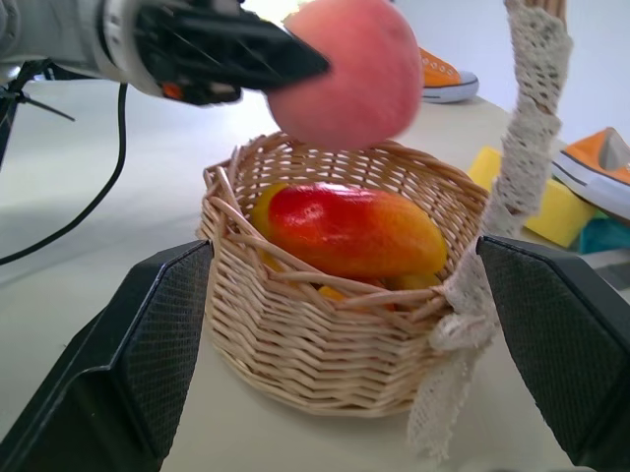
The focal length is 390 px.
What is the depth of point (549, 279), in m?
0.07
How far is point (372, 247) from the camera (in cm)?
25.7
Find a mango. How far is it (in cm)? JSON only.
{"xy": [352, 233], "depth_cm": 25.3}
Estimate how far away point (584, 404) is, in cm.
6.3
